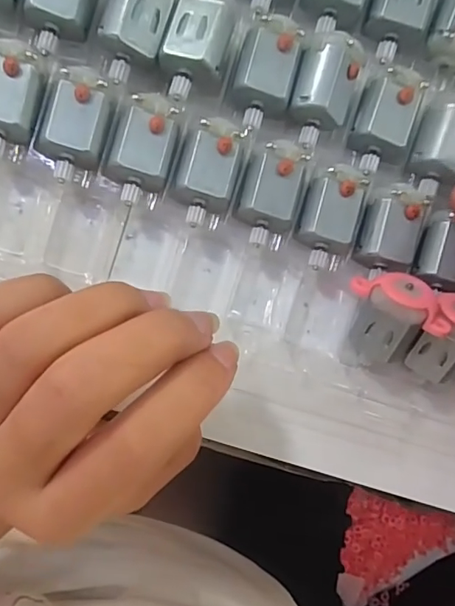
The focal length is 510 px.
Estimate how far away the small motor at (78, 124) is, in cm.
16.5
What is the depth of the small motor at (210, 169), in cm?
17.1
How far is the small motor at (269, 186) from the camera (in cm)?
17.4
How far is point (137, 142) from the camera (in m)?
0.160
